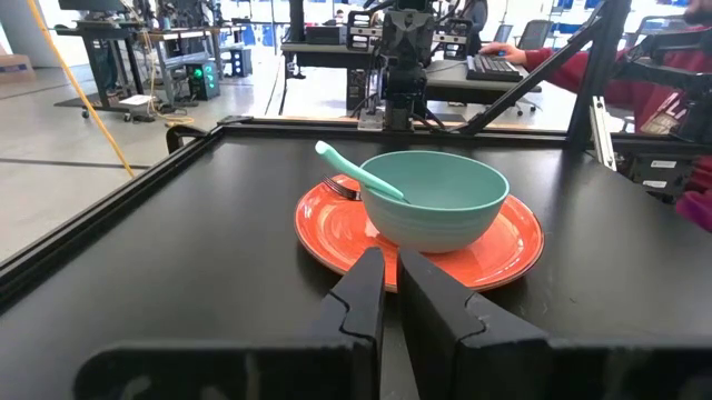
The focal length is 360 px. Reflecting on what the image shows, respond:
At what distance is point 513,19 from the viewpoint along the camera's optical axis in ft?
14.425

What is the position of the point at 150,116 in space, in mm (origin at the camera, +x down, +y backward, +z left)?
(-846, -3466, 2016)

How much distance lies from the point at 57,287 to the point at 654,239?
620 millimetres

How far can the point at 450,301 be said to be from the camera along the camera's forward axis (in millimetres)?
71

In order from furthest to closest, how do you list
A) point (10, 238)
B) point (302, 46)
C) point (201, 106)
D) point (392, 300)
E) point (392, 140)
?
point (201, 106) → point (10, 238) → point (302, 46) → point (392, 140) → point (392, 300)

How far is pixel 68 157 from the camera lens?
265.7 centimetres

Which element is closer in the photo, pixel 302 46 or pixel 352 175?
pixel 352 175

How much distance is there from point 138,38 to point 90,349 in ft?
13.454

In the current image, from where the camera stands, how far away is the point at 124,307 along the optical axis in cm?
30.4

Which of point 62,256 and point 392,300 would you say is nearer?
point 392,300

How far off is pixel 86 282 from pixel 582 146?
0.789 meters

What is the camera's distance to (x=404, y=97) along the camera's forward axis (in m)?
0.703

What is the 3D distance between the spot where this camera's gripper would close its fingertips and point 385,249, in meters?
0.257

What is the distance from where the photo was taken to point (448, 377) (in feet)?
0.210

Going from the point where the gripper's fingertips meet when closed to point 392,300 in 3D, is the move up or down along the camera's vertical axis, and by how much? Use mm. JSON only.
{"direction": "down", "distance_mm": 66}

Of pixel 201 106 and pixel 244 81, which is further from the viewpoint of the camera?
pixel 244 81

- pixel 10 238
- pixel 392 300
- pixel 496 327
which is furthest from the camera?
pixel 10 238

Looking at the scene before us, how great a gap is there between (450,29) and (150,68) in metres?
3.989

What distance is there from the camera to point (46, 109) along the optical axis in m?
3.793

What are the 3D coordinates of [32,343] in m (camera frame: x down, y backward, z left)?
(0.106, -0.270, 0.246)

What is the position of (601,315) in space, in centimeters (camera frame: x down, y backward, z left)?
(9.5, -30.4, -20.7)

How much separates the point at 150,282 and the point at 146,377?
34.8 centimetres

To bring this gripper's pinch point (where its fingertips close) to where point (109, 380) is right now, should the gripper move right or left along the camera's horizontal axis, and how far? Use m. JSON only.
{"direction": "left", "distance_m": 0.034}

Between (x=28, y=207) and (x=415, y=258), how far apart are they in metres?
2.649

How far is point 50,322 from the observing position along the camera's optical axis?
28.7 centimetres

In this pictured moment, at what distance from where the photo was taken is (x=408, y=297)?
0.293ft

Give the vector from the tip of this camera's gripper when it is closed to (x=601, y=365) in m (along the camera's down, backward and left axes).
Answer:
(-0.004, 0.076, -0.013)
